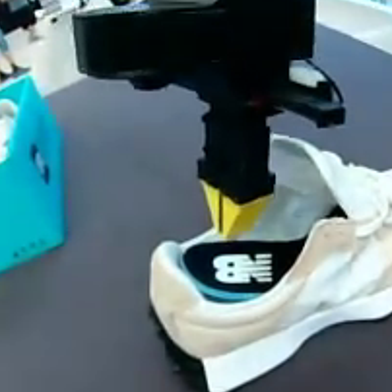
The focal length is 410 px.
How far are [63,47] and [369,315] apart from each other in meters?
5.426

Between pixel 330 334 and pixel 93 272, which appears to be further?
pixel 93 272

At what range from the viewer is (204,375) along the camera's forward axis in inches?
12.36

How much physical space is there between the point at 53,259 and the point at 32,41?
631.4 cm

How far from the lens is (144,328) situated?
0.367 m

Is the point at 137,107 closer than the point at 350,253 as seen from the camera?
No

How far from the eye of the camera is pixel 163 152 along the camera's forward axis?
60.5 cm

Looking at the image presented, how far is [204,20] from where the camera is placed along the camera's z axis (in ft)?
0.516

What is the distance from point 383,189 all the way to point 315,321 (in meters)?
0.117

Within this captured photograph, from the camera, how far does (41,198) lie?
487mm

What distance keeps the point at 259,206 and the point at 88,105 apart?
2.309 feet

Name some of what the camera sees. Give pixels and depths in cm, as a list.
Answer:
- shoe (342, 266): 27.1 cm

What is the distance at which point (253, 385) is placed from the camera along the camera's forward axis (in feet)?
0.972

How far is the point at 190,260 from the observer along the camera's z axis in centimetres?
27.4

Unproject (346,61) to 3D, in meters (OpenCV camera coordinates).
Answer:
(0.279, -0.260, 0.709)

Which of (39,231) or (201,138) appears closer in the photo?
(39,231)

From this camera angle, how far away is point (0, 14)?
6.251 metres

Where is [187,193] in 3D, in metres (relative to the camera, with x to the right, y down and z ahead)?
(-0.011, -0.004, 0.513)
